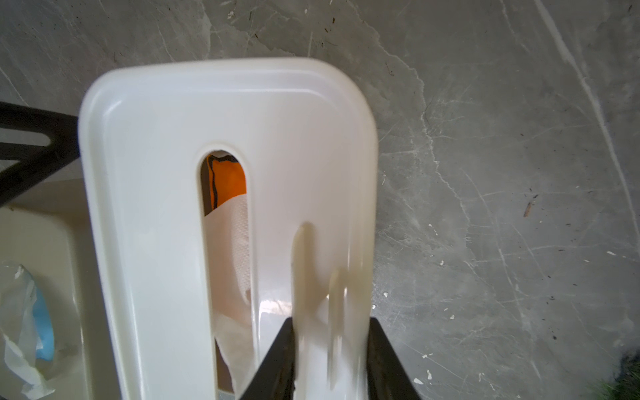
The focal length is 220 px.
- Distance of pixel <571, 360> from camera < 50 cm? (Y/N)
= Y
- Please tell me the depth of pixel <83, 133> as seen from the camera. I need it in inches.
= 3.9
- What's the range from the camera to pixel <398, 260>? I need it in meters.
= 0.214
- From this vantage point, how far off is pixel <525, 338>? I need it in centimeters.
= 20.7
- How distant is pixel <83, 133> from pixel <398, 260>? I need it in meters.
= 0.225
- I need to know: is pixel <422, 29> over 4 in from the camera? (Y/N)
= Y
